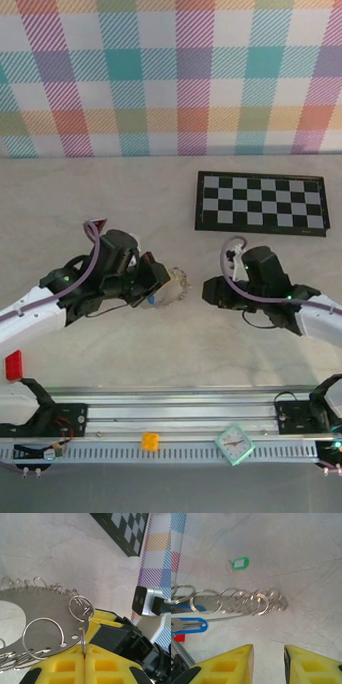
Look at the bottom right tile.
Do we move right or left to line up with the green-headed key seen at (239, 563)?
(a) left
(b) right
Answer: a
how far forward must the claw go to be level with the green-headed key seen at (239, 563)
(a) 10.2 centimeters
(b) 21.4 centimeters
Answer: b
